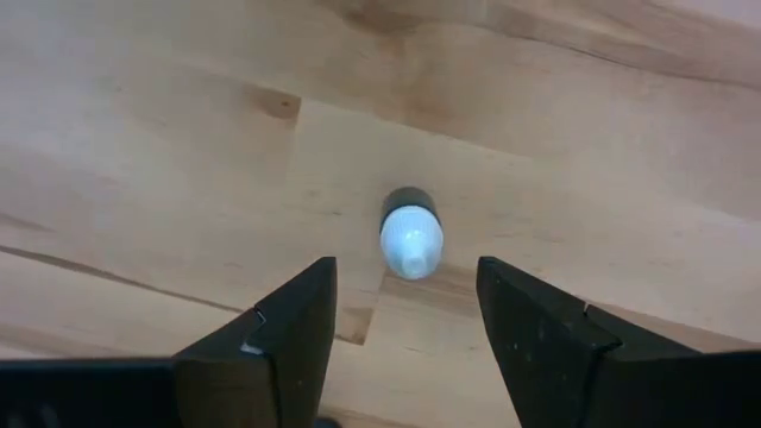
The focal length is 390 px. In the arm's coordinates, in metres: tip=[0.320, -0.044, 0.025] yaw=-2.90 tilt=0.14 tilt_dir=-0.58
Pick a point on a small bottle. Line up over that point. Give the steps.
Small bottle: at (409, 233)
Spot straight below the gripper: (415, 279)
Offset right in the picture ≈ -0.002 m
Offset up in the picture ≈ 0.013 m
Picture right, in the arm's axes = (cos(yaw), sin(yaw)) = (cos(-2.90), sin(-2.90)) = (-0.971, -0.239)
Picture up, in the arm's axes = (-sin(yaw), cos(yaw)) = (0.239, -0.971)
Move = offset right × picture right + offset up × picture up = -0.002 × (-0.971, -0.239) + 0.013 × (0.239, -0.971) = (0.005, -0.012) m
Target = tip + move = (0.320, -0.044) + (0.005, -0.012) = (0.325, -0.056) m
Distance to move = √(0.005² + (-0.012)²) = 0.013 m
Lined up already (within 0.02 m)? 0.013 < 0.02, so yes
